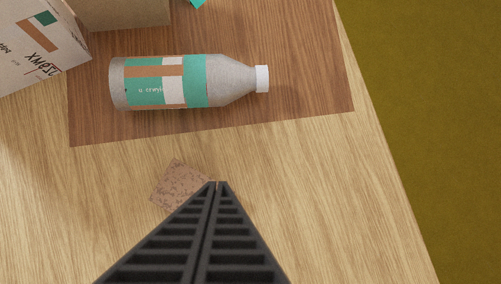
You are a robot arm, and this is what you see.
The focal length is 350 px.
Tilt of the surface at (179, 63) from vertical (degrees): 70
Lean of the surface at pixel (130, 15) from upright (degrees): 0
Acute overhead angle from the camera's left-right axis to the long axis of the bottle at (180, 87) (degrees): 3
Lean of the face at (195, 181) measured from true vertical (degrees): 90
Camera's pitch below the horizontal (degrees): 78
